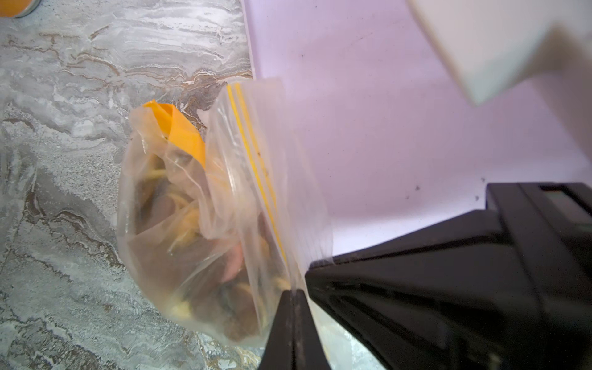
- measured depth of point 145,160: 0.135 metres
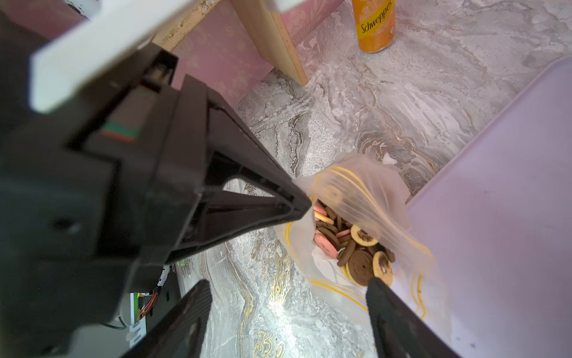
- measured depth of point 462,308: 0.198 metres
